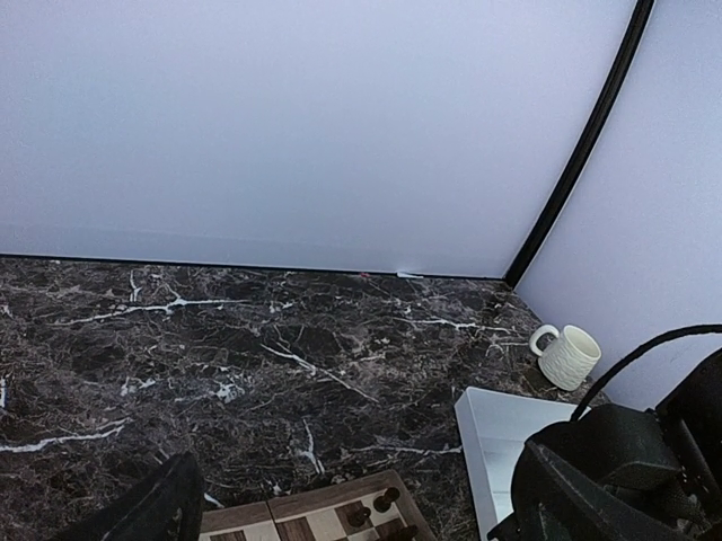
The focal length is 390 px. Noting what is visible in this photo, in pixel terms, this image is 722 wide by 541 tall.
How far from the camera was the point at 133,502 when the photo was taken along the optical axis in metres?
0.07

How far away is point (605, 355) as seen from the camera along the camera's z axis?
73.3cm

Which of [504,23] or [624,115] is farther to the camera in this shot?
[624,115]

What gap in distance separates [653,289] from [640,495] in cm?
71.4

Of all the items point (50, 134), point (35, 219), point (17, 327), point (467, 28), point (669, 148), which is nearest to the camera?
point (17, 327)

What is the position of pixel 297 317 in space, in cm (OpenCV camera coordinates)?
(-8.0, 6.7, 56.9)

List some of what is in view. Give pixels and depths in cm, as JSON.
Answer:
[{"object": "cream mug", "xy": [568, 355], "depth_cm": 60.3}, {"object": "marble table", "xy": [282, 349], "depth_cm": 50.3}, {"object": "black corner post", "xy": [575, 158], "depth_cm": 79.5}]

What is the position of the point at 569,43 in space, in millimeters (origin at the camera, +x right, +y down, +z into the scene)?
(444, -465, 606)

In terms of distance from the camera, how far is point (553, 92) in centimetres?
67.2

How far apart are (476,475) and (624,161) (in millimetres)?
744

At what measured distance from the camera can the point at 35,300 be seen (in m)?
0.40

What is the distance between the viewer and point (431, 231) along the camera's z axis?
0.78 metres

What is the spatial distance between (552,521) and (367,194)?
0.62 m

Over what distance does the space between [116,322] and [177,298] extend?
3.93 inches

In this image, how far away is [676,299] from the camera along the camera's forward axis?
59.2cm

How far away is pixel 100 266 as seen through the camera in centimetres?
50.1

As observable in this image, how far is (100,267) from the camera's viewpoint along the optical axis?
1.644 ft

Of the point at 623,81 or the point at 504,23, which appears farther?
the point at 623,81
